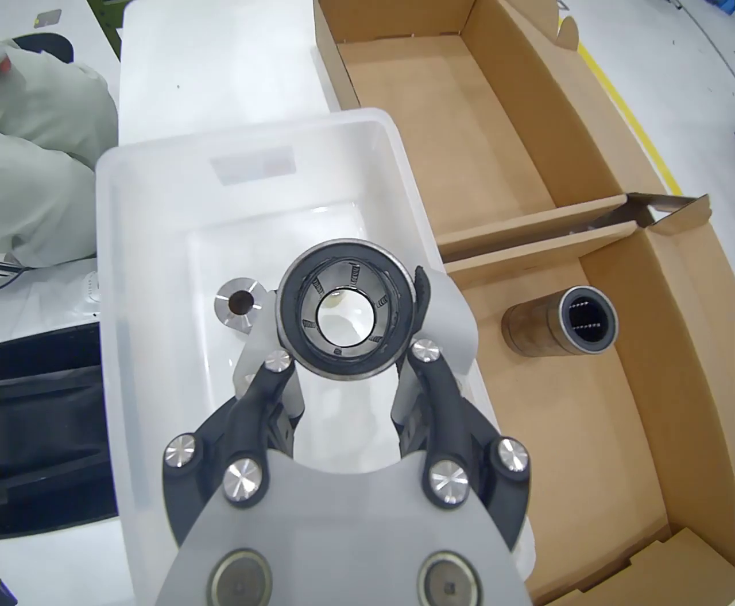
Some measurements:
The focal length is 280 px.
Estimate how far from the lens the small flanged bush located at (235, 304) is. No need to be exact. Maybe 0.20 meters.
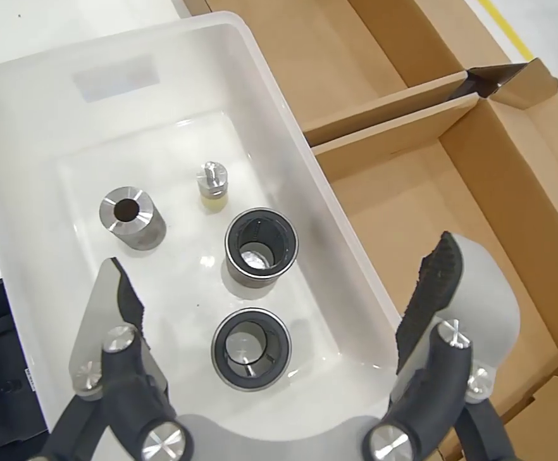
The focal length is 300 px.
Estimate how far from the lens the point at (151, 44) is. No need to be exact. Maybe 0.23 meters.
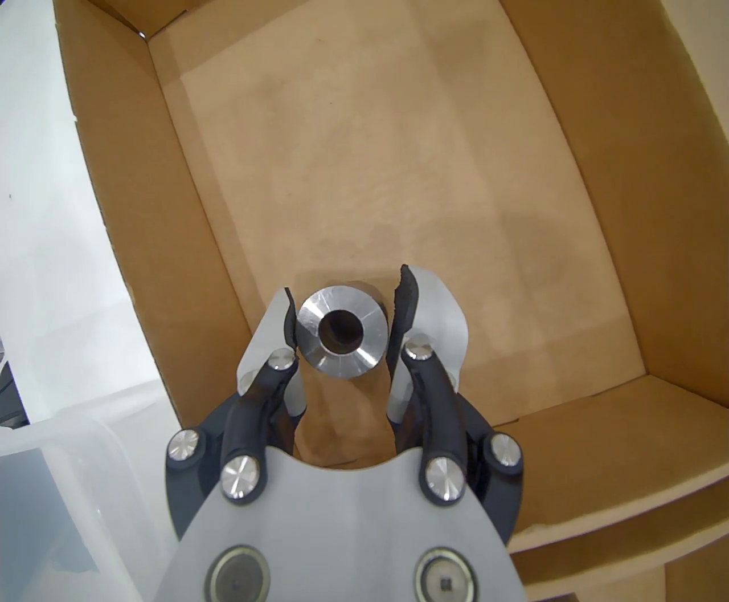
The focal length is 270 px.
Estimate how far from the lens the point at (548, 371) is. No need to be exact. Maybe 0.14 meters.
